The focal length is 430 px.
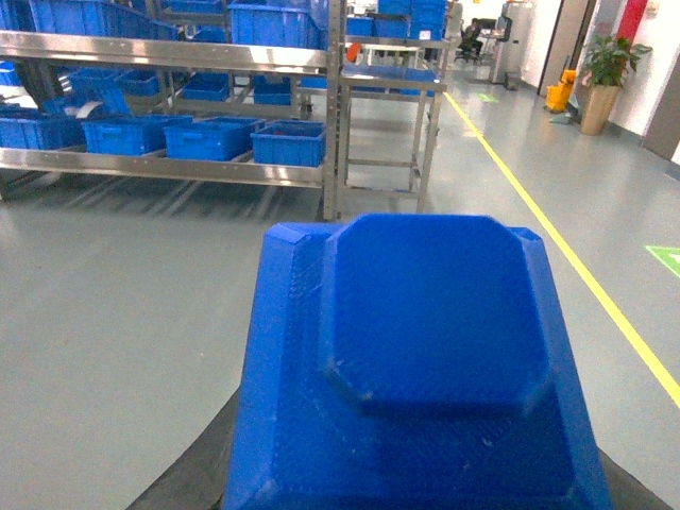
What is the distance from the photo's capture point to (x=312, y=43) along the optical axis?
6.840 feet

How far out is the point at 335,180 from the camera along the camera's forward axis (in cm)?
256.1

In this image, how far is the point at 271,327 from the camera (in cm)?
6.5

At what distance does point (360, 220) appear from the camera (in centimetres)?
6.3

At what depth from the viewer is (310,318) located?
0.065 m

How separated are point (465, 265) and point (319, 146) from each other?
2.250 meters

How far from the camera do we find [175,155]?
89.36 inches

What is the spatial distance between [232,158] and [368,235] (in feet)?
8.051

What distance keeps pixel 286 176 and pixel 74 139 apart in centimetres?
123.8

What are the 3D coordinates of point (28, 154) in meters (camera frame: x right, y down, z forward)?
(-1.694, -0.584, 2.239)

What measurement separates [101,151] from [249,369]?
2.683 m

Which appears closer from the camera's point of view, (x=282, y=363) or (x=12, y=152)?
(x=282, y=363)

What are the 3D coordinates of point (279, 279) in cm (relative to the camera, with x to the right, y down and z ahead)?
(-1.1, 0.2, 6.7)

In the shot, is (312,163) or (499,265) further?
(312,163)

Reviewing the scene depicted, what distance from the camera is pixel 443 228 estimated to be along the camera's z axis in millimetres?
66

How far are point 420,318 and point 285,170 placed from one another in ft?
7.436

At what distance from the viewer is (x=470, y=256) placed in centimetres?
6.5

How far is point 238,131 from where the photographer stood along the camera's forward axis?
2.408m

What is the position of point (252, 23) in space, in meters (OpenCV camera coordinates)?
(-0.439, -1.082, 1.907)

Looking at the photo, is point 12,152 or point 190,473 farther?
point 12,152

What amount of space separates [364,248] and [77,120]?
290.1 cm
